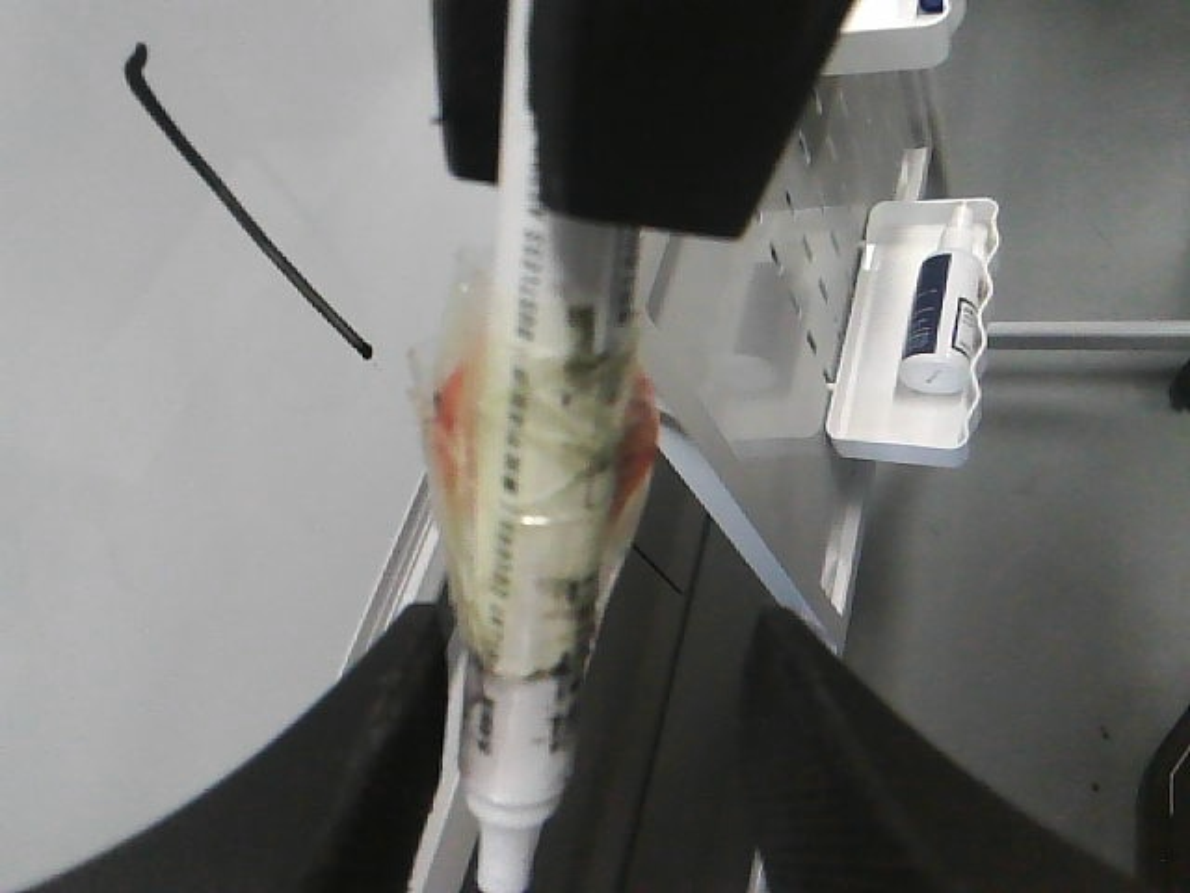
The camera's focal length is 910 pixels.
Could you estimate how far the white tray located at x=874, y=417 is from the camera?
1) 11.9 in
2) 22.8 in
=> 2
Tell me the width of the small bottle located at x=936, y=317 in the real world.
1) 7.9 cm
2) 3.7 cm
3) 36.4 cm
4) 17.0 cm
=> 2
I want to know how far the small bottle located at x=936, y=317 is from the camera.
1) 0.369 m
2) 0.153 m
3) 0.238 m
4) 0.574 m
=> 4
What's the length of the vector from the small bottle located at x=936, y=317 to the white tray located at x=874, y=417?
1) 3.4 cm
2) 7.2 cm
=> 2
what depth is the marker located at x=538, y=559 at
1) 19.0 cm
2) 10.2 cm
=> 2
